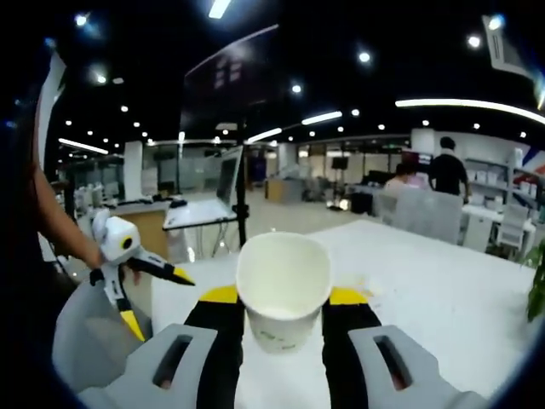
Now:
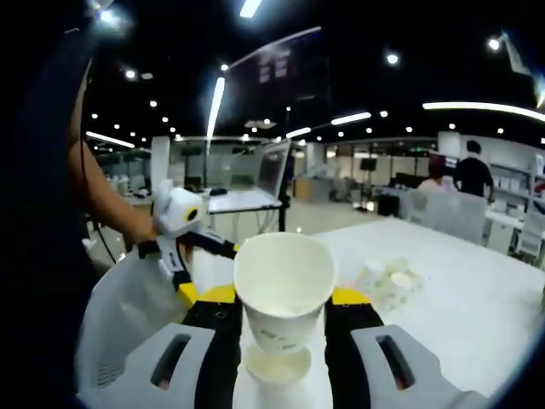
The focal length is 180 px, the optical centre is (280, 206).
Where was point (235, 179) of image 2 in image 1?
[208, 182]
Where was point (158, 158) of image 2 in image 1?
[131, 163]
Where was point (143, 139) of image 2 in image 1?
[116, 145]
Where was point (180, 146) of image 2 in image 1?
[153, 150]
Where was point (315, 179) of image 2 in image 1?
[287, 180]
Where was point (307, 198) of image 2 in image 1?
[280, 199]
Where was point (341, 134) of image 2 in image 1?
[312, 133]
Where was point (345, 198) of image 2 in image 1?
[318, 197]
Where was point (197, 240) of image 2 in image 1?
[141, 265]
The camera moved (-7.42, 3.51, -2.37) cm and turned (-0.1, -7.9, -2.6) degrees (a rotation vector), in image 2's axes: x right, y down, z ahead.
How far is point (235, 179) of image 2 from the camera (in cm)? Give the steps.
Match in image 1: (208, 182)
Lens distortion: small
Without the rotation = (208, 182) rotated by (0.1, 7.9, 2.6) degrees = (237, 180)
Shift in x = 237 - 235 = 2 px, too small to triangulate
Depth by eye ≈ 622.3 cm
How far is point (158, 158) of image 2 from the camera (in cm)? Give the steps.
Match in image 1: (131, 163)
Lens distortion: too large to triangulate
Depth by eye ≈ 566.5 cm
